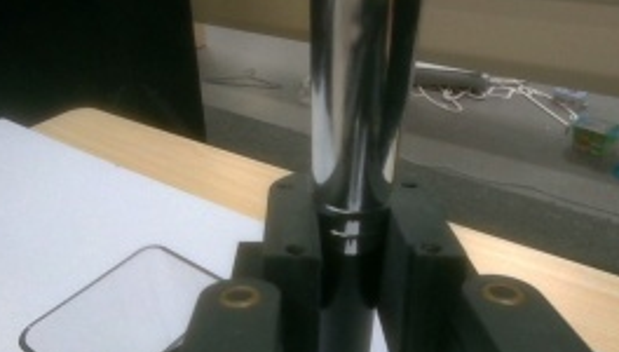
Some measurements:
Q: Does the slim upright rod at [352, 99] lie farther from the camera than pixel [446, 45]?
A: No.
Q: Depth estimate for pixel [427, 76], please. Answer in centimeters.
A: It's 204.0 centimeters away.
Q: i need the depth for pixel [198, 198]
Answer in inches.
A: 15.9 inches from the camera.
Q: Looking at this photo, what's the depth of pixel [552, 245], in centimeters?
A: Close to 130.5 centimeters.
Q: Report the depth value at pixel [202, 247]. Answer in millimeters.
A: Maybe 352 millimeters.
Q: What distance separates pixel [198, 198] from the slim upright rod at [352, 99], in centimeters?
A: Around 35.0 centimeters.
